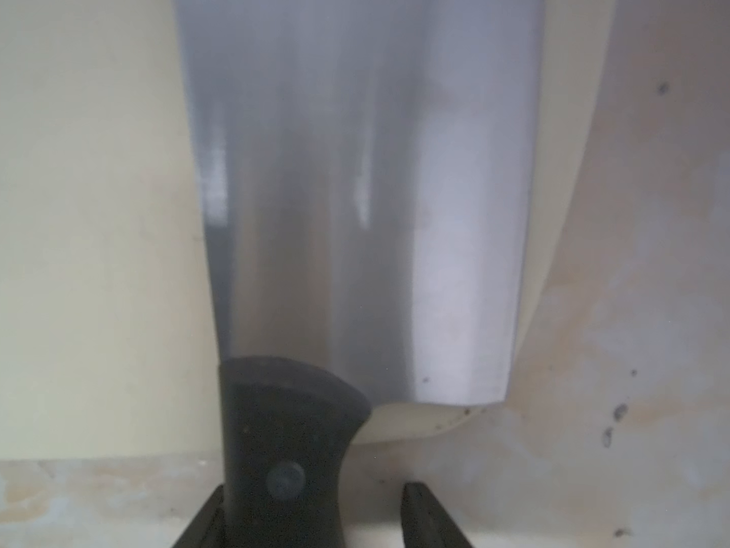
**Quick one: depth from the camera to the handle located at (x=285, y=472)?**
71 mm

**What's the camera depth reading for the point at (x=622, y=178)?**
80 mm

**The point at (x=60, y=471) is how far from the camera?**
80 mm

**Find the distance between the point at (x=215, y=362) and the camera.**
75 mm

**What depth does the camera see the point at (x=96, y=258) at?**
68 mm

